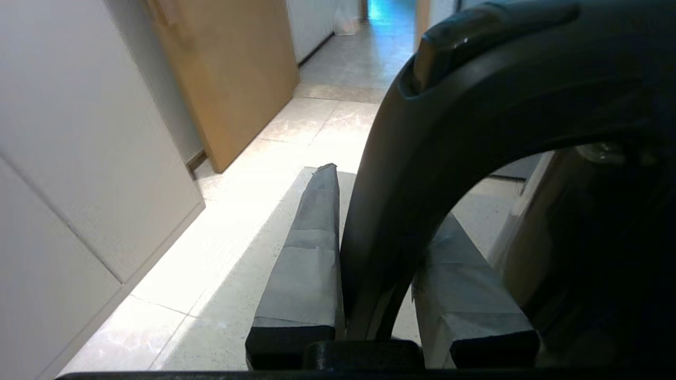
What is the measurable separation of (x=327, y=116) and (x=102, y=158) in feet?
4.749

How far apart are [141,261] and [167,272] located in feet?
0.383

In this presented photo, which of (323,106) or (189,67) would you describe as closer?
(189,67)

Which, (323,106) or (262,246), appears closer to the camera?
(262,246)

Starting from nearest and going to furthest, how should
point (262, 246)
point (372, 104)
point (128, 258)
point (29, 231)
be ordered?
point (262, 246), point (29, 231), point (128, 258), point (372, 104)

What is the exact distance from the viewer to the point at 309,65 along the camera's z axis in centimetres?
310.8

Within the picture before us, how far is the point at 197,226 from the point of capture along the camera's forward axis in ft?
5.647

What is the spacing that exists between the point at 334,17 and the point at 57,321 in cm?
322.7

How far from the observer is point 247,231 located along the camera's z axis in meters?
1.655

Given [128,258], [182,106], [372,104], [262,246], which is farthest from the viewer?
[372,104]

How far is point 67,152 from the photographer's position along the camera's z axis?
3.706ft

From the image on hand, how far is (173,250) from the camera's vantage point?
1.623 meters

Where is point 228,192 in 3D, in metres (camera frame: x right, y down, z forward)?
(-0.611, -0.012, 1.892)

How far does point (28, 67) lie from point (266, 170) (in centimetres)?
114.2

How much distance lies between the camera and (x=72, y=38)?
3.543 ft

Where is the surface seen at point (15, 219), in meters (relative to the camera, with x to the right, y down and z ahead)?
(-0.980, 0.075, 1.029)

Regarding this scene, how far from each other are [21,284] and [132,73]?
0.805 meters

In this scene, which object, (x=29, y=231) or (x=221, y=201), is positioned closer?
(x=29, y=231)

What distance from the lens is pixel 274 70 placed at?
234.7 centimetres

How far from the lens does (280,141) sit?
87.23 inches

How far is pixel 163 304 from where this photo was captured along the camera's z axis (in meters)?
1.403

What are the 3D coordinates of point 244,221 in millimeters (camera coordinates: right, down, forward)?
(-472, 134, 1708)

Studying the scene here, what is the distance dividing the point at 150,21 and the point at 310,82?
1.477 m
